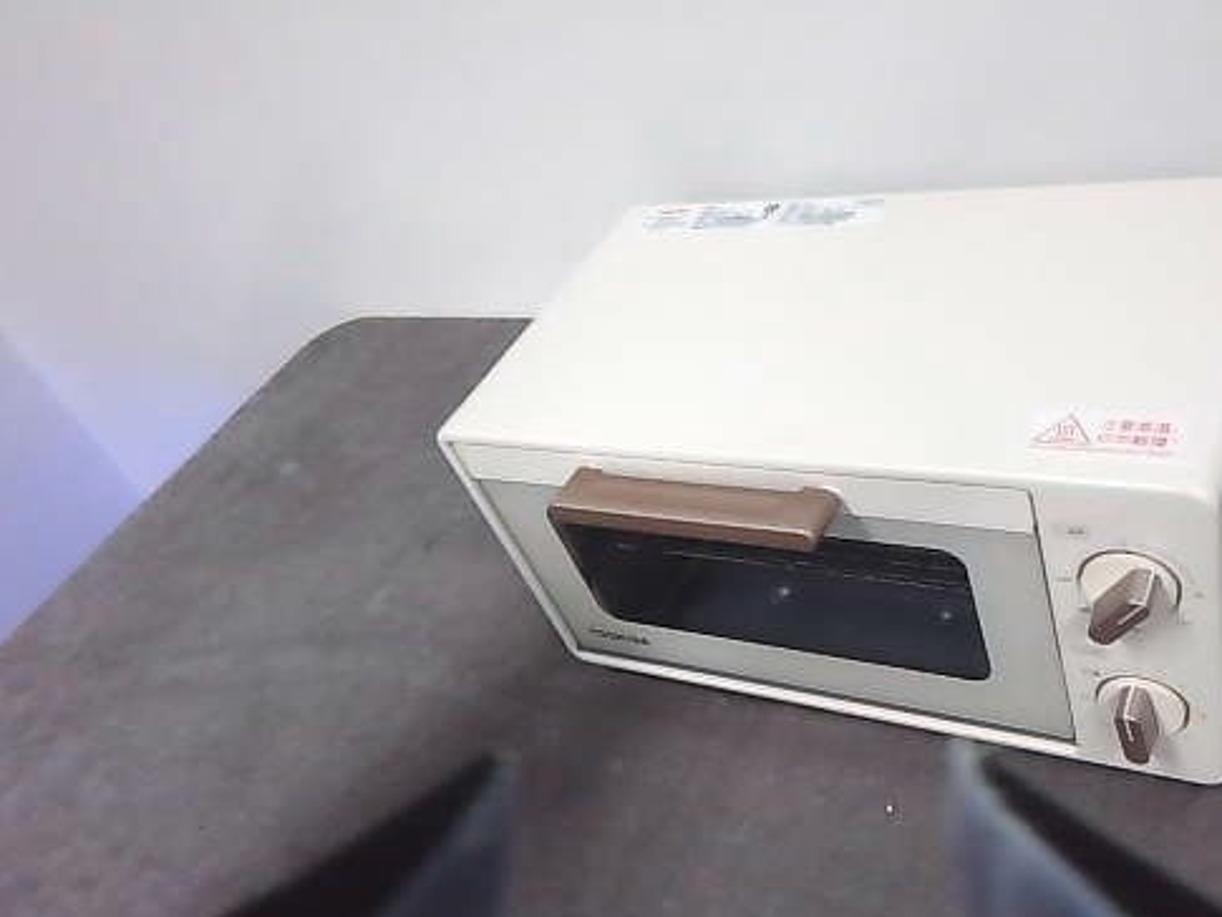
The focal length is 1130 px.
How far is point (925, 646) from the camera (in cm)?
53.2
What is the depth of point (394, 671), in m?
0.760
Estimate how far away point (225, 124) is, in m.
1.012
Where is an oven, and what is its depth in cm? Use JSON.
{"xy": [913, 452], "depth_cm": 44.3}
